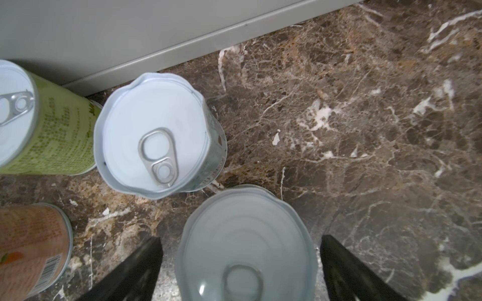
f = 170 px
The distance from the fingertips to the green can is 6 in.
